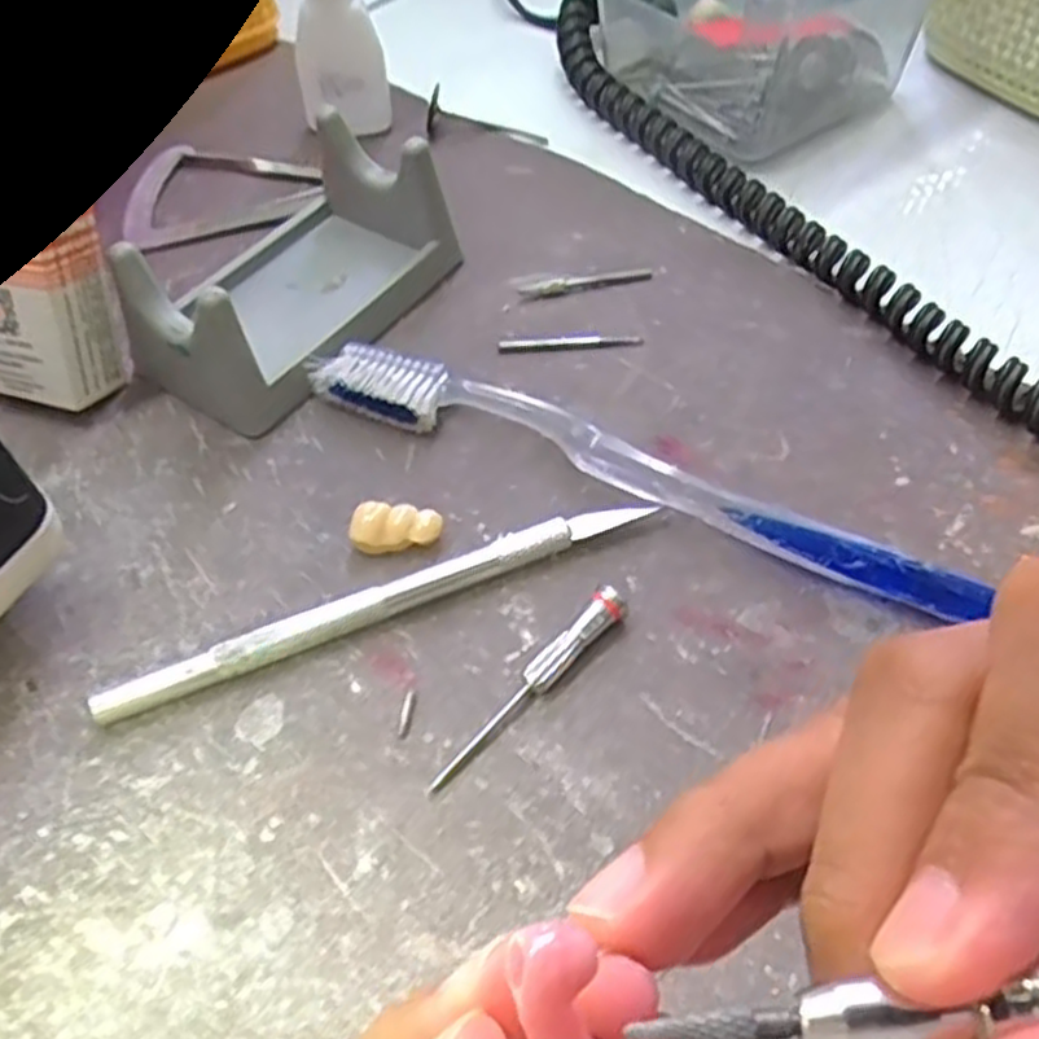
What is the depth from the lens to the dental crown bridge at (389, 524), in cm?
23.4
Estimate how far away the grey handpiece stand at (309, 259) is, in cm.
27.8
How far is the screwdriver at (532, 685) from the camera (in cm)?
20.6
